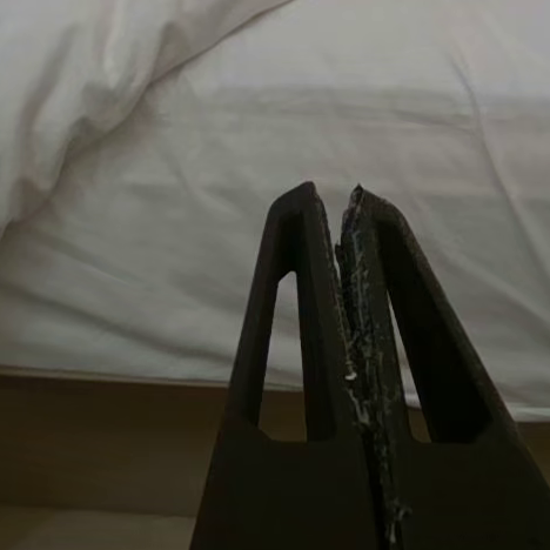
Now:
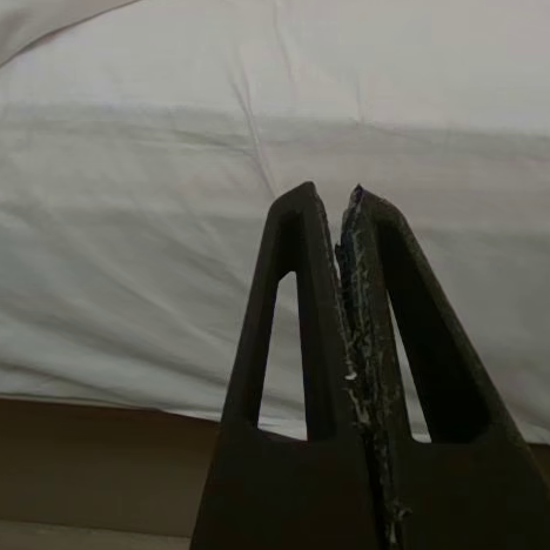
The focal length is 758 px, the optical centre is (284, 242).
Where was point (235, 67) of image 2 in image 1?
[449, 47]
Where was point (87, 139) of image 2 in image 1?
[302, 120]
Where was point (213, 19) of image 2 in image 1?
[410, 1]
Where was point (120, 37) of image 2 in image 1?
[324, 19]
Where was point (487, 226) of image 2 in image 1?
out of view
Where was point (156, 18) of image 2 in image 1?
[354, 1]
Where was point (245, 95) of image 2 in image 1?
[465, 74]
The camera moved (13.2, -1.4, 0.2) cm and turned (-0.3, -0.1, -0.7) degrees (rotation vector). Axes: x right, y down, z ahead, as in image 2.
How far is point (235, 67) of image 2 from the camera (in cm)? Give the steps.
Match in image 1: (449, 47)
Lens distortion: small
Without the rotation = (449, 47) rotated by (0.3, 0.1, 0.7) degrees = (453, 45)
Parallax in x = 453 − 235 = 218 px
Pixels from centre = 453 − 284 = 169 px
Depth = (focal length × move right − pixels from centre × move ahead) ÷ parallax = (758 × 13.2 − 169 × 0.2) ÷ 218 = (10005.6 − 33.8) ÷ 218 = 9971.8 ÷ 218 = 45.7 cm
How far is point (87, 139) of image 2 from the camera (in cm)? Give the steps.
Match in image 1: (302, 120)
Lens distortion: small
Without the rotation = (302, 120) rotated by (0.3, 0.1, 0.7) degrees = (305, 116)
Parallax in x = 305 − 87 = 218 px
Pixels from centre = 305 − 284 = 21 px
Depth = (focal length × move right − pixels from centre × move ahead) ÷ parallax = (758 × 13.2 − 21 × 0.2) ÷ 218 = (10005.6 − 4.2) ÷ 218 = 10001.4 ÷ 218 = 45.9 cm
